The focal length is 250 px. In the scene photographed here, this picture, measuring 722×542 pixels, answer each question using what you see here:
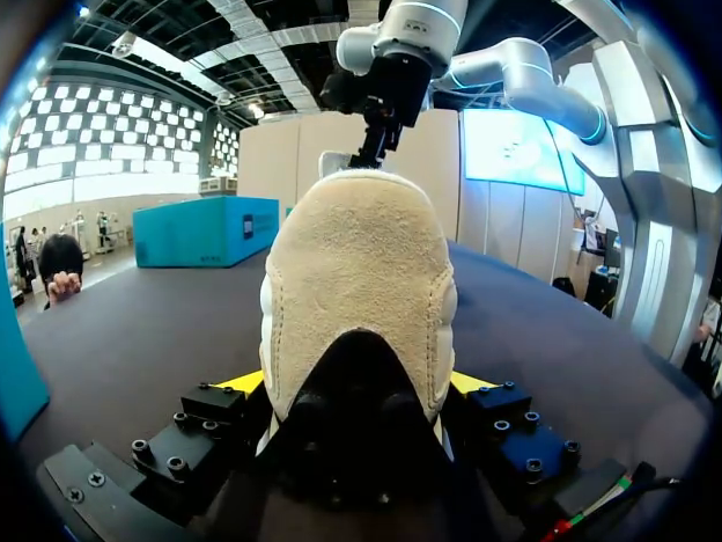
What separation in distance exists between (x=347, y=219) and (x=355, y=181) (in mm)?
14

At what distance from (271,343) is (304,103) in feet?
22.085

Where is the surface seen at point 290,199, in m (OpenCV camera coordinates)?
(-0.726, -0.746, 2.408)

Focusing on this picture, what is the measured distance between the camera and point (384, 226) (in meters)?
0.083

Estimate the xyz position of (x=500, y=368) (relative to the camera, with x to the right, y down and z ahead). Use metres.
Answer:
(0.111, 0.077, 0.161)

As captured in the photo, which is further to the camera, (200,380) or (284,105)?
(284,105)

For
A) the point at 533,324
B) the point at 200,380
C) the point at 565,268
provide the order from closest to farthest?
the point at 200,380
the point at 533,324
the point at 565,268

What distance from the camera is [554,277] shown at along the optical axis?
7.095 feet

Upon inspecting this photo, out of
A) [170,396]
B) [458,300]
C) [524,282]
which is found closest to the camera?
[170,396]

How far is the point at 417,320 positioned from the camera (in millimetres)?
82

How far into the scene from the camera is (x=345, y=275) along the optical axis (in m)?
0.083

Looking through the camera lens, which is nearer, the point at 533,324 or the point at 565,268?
the point at 533,324

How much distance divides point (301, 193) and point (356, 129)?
86.4 centimetres

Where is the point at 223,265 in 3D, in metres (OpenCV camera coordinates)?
(-0.270, -0.012, 0.429)

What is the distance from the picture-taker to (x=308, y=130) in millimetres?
2168

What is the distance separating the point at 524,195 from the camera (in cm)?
208.0

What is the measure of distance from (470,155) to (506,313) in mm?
1949

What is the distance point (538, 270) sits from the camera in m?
2.274

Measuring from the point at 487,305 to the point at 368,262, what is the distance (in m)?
0.266

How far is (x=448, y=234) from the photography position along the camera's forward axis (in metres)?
2.191

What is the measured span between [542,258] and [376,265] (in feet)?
9.740

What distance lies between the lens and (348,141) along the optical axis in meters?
2.139

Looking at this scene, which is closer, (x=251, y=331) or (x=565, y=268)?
(x=251, y=331)
